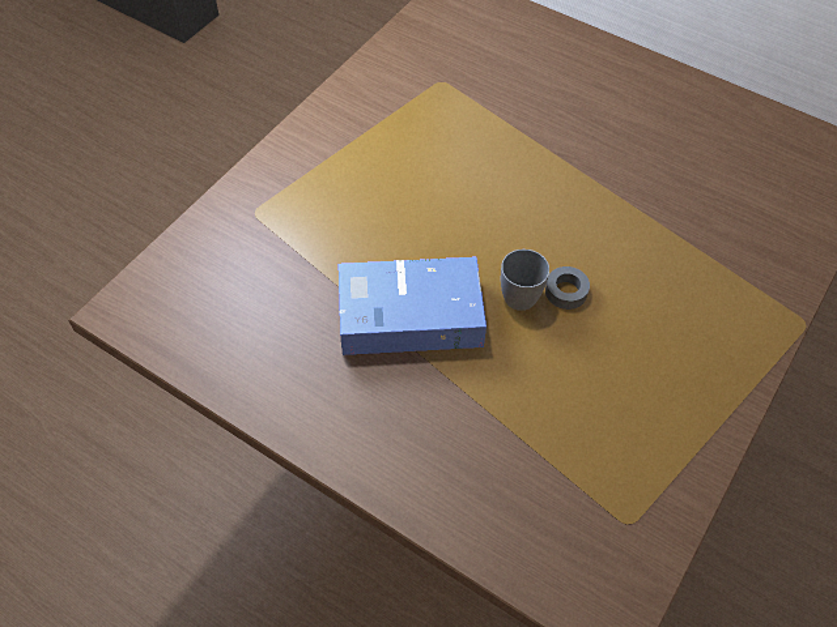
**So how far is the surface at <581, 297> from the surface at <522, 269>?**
8.3 cm

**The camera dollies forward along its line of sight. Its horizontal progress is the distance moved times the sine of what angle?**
34°

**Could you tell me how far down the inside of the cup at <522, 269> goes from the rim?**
5.9 cm

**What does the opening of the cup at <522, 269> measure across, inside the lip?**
5.7 cm

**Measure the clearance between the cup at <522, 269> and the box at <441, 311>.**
2.7 cm

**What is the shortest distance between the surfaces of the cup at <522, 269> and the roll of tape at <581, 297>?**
0.8 cm

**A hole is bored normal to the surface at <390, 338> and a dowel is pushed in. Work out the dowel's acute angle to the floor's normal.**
89°

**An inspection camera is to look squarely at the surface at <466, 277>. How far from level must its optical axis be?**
90°

